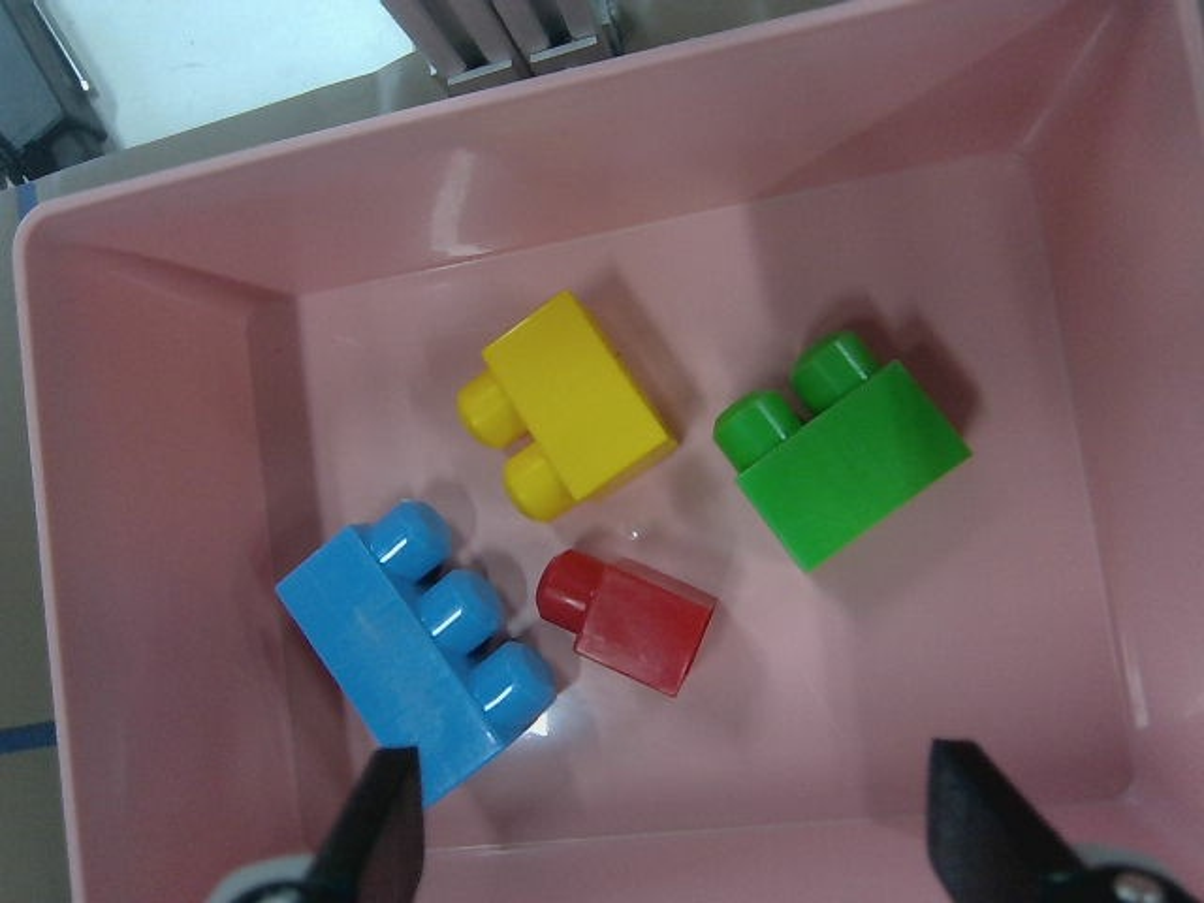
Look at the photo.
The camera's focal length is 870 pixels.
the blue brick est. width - 0.061 m
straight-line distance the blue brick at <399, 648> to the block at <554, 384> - 0.105 m
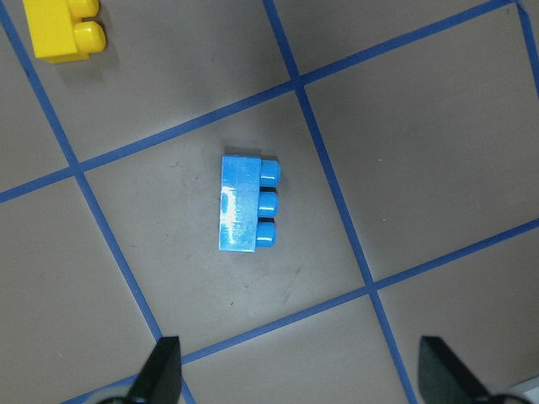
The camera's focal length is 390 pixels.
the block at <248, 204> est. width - 0.057 m
